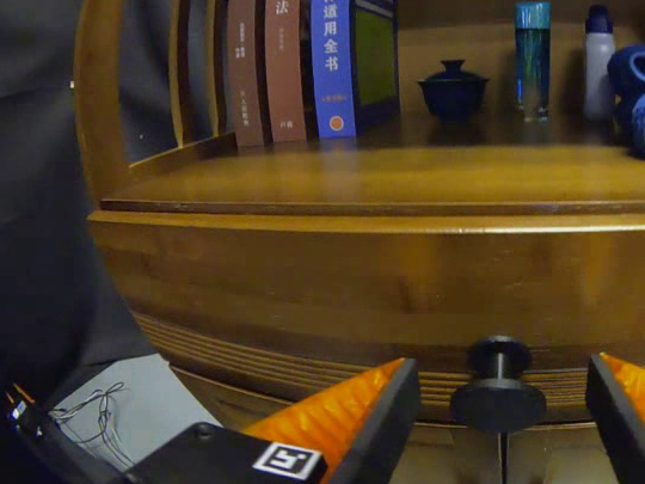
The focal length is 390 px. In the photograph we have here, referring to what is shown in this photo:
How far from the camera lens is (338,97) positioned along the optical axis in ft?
1.100

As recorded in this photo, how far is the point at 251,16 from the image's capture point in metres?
0.319

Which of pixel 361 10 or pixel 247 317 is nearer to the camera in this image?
pixel 247 317

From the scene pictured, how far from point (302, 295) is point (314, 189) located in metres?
0.058

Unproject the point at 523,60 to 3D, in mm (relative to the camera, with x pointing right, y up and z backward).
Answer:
(181, 207, -307)

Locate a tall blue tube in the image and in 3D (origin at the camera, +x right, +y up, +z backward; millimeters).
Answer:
(532, 59), at (187, 207, -300)

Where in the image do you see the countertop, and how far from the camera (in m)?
(447, 181), 0.168 m

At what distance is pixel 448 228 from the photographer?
129 mm

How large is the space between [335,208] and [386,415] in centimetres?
9.2

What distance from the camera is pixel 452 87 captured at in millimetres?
332

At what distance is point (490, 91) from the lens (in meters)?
0.408

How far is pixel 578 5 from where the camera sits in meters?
0.308

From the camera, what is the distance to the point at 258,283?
0.177 metres

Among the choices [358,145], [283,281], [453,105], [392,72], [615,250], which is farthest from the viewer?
[392,72]

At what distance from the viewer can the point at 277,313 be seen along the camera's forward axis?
0.180 meters

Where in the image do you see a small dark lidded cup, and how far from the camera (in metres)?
[453, 91], 0.334 metres

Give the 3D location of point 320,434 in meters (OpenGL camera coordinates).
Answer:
(-0.007, -0.061, -0.099)

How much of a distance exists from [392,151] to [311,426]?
0.672 feet

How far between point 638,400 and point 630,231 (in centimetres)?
6.6
